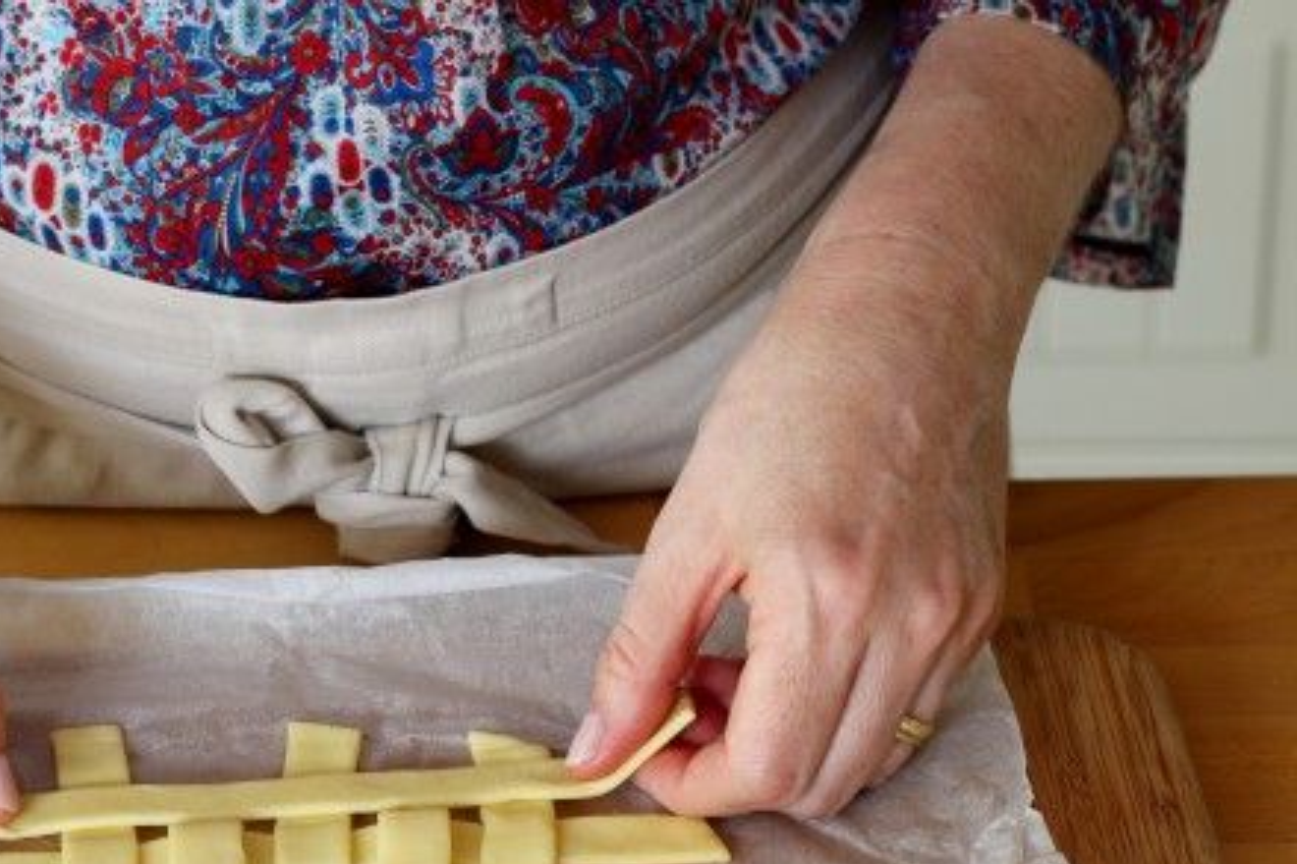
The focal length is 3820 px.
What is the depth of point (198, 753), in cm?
102.0
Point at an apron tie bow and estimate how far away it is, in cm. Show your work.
Pixel: (369, 476)
Edge pixels: (198, 423), (611, 547)
Apparent size = sqrt((611 - 198)^2 + (547 - 423)^2) = 431 px
Real size: about 12.2 cm
Depth = focal length * real size / apparent size = 3820 * 12.2 / 431 = 108.1 cm
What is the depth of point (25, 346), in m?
1.09
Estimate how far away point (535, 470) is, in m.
1.12
